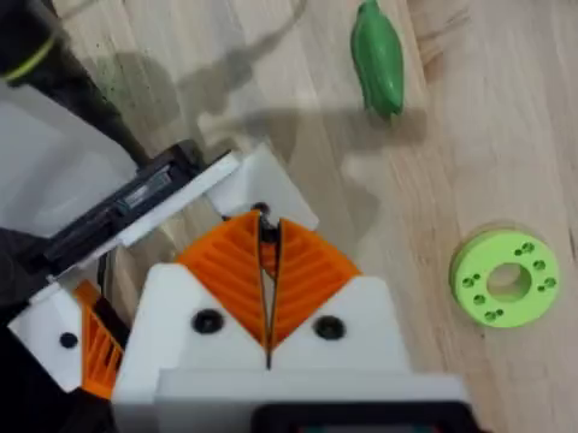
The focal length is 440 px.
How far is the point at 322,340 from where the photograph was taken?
13.8cm

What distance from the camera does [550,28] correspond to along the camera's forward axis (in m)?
0.372

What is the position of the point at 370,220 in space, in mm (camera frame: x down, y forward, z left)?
(4, 407, -73)

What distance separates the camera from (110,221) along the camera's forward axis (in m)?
0.209

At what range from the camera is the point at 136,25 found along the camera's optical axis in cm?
37.0

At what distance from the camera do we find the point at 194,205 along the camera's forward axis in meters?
0.404

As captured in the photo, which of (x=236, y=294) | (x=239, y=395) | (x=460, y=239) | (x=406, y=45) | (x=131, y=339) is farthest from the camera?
(x=460, y=239)

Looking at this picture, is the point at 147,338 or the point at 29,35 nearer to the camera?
the point at 29,35

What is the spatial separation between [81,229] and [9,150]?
68 millimetres

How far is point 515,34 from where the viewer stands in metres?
0.373

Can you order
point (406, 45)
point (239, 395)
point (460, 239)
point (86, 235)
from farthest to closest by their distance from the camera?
point (460, 239), point (406, 45), point (86, 235), point (239, 395)

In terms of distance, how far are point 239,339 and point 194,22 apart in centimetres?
32.0

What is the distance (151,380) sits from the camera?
4.57 inches

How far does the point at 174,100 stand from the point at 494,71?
0.273 meters

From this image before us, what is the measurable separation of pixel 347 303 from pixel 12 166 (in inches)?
5.15

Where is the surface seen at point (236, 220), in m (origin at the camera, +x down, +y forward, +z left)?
(0.002, 0.181, 0.022)

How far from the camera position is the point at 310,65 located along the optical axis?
0.378 metres

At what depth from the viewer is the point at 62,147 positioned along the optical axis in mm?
163

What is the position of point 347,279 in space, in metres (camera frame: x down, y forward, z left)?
(0.024, 0.167, -0.021)

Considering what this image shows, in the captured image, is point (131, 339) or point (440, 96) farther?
point (440, 96)

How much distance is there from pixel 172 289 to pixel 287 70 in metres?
0.278

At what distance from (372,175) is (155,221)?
0.236m

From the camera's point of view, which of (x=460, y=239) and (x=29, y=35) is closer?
(x=29, y=35)
